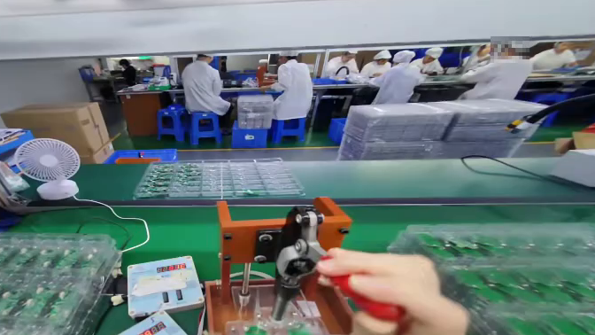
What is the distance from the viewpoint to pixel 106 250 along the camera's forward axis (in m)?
0.40

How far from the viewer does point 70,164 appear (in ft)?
2.12

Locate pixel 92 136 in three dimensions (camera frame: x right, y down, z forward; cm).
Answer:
(-148.5, -34.9, 180.4)

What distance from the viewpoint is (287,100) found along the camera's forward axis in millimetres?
3545

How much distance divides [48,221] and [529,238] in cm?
112.2

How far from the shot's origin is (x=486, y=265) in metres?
0.53

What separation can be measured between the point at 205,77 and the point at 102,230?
2879 mm

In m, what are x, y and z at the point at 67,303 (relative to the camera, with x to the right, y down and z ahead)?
(-0.321, 0.258, 0.290)

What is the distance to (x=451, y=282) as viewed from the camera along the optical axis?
18.77 inches

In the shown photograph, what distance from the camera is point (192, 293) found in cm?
38.0

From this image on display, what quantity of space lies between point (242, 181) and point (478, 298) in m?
0.63

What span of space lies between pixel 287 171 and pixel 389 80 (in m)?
3.54

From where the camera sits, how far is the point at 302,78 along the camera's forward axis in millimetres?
3503

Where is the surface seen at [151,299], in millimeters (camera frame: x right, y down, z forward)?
(-215, 270, 352)

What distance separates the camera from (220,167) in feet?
3.27

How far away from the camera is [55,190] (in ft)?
2.18
